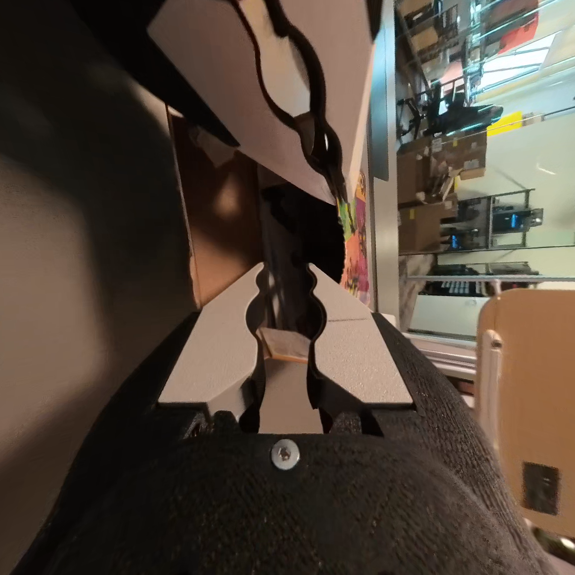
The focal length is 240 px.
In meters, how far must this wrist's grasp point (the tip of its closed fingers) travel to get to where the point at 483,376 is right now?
0.373

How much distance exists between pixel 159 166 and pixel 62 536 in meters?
0.145

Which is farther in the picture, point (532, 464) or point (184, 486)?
point (532, 464)

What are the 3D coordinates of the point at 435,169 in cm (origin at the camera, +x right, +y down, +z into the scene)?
(142.5, -114.2, 232.6)

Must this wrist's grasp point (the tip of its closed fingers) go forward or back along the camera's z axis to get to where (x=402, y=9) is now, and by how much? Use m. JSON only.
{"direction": "forward", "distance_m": 2.406}

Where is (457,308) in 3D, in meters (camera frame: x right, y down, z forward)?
(2.867, 0.351, 4.062)

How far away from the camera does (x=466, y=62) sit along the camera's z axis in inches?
146.25

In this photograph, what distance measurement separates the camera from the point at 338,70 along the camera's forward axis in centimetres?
8.6

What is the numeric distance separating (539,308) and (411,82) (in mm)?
4994

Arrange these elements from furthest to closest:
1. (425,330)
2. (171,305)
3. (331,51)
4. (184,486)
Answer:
(425,330), (171,305), (331,51), (184,486)

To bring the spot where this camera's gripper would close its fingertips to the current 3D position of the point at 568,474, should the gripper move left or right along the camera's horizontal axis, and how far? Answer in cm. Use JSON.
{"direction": "right", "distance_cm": 38.6}

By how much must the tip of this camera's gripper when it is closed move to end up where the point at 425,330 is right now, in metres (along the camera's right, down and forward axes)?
(2.266, 0.713, 3.802)

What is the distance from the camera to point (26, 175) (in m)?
0.093

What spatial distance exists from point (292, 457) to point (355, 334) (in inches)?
1.78

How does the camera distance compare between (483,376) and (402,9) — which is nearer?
(483,376)

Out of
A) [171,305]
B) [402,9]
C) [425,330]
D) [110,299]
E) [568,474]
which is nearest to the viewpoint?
[110,299]

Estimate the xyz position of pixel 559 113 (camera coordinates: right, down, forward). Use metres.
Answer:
(4.804, -3.077, 4.255)

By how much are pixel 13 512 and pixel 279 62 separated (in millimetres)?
318

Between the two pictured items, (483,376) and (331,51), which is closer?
(331,51)

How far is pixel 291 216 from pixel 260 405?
6.12 inches

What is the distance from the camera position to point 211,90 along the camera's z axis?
8.5 centimetres

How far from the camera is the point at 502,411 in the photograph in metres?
0.351

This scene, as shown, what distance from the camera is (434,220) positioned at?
243.8 centimetres

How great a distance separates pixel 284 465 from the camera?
0.053m

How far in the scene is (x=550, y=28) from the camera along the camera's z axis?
388.1 centimetres

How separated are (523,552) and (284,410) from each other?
0.676 feet

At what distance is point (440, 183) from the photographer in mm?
2349
